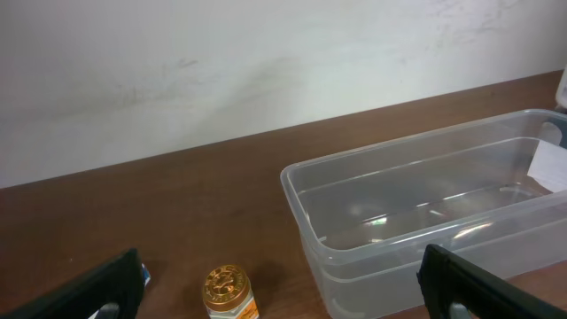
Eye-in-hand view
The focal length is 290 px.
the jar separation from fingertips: 0.159 m.
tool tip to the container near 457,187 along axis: 0.236 m.
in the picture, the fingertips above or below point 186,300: Above.
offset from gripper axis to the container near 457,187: 0.216 m right, then 0.115 m down.
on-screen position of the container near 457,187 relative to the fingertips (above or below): Above.
